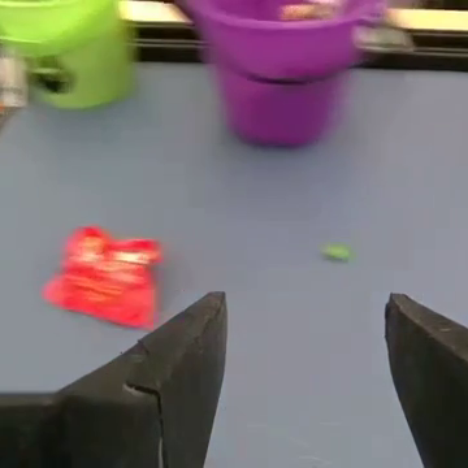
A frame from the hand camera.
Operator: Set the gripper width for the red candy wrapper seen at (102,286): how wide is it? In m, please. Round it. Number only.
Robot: 0.07
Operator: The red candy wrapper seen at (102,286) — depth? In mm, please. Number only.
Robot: 291
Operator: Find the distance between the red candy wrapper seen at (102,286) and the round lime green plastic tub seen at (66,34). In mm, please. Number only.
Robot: 252
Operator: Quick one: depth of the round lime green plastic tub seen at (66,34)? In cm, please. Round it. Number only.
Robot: 39
